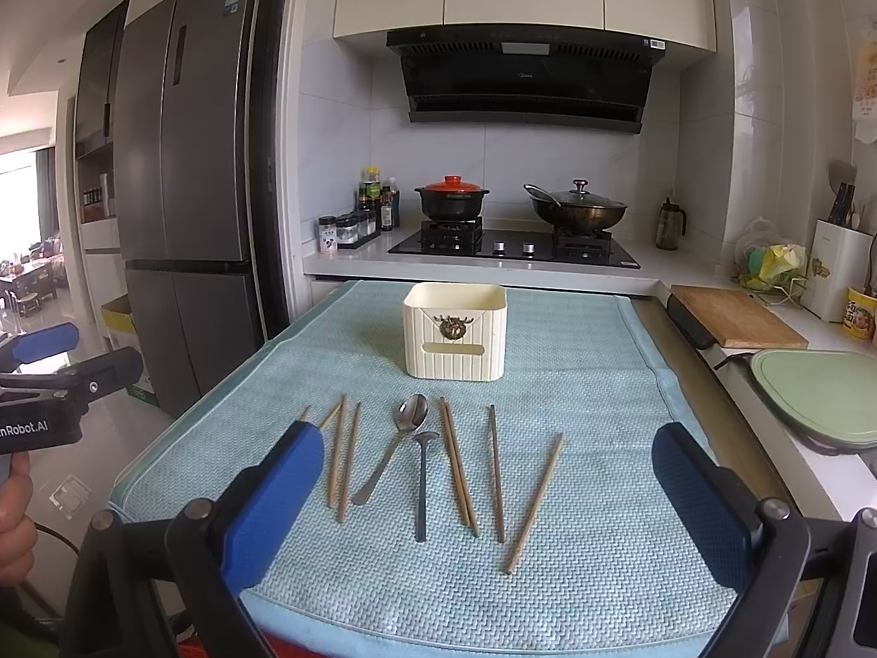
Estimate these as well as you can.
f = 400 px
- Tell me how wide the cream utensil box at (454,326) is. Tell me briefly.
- Best guess: 15.6 cm.
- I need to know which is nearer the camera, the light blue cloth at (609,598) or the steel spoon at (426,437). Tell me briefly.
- Going with the light blue cloth.
